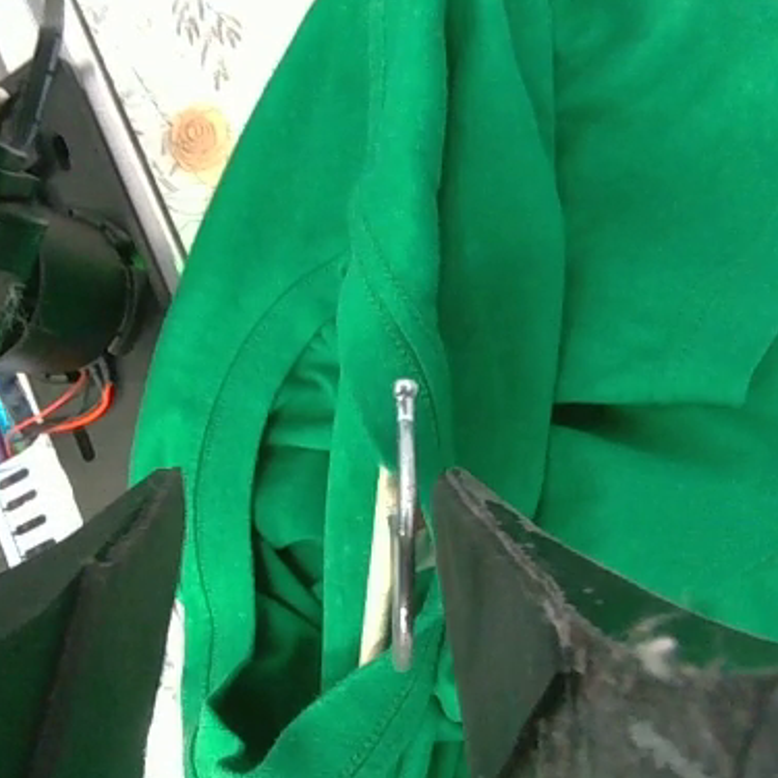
### Which way, and how far, should the hand shift sideways to be centered on the green fabric seen at [546, 177] in centimeters?
6.7 centimeters right

### Looking down the gripper's axis, how far ahead of the tips is the green fabric seen at [546, 177] in centimeters?
approximately 11.2 centimeters

